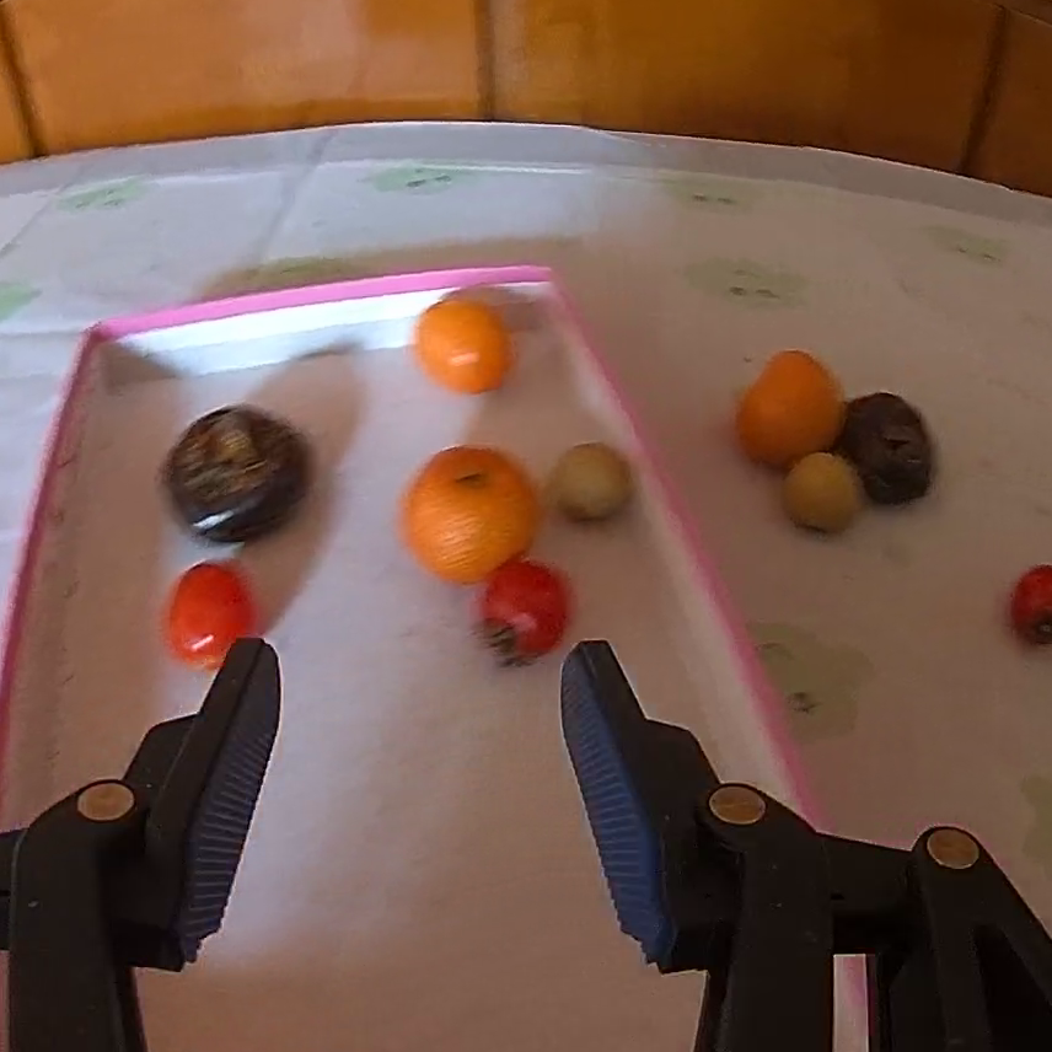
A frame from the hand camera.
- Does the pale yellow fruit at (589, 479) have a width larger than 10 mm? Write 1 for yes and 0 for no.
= 1
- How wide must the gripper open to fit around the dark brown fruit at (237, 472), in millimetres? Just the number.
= 47
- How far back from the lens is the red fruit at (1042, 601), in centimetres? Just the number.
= 17.9
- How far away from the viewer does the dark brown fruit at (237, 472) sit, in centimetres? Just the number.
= 22.2
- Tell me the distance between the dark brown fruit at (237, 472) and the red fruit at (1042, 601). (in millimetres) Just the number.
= 263
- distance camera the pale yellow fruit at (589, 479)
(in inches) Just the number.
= 8.8
